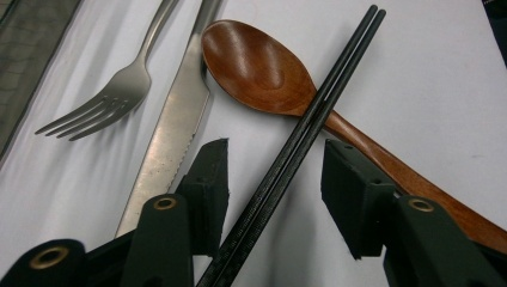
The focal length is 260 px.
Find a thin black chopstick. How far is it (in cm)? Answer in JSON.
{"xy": [223, 270], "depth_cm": 10.3}
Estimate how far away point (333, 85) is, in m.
0.130
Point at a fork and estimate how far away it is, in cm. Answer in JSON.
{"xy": [122, 95], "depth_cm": 13.9}
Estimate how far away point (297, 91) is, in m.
0.131
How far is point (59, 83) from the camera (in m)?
0.146
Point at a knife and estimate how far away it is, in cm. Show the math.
Position in the image: (189, 92)
Opposite edges: (161, 115), (197, 128)
Size in the image = sqrt((197 - 161)**2 + (128 - 115)**2) = 38 px
True size ~ 2.0 cm
Distance from the camera = focal length * true size / size in the image = 260 * 2.0 / 38 = 13.7 cm
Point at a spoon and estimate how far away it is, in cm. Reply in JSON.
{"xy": [261, 74], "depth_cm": 13.3}
